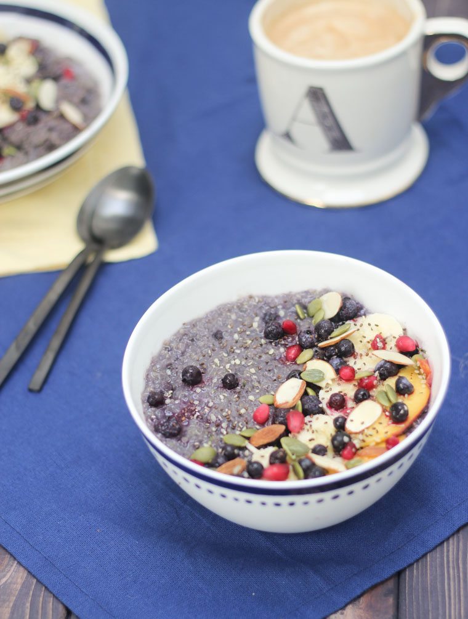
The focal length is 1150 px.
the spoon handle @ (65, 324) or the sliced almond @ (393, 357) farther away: The spoon handle.
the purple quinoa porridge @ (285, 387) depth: 53.9cm.
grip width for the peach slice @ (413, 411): 2.2cm.
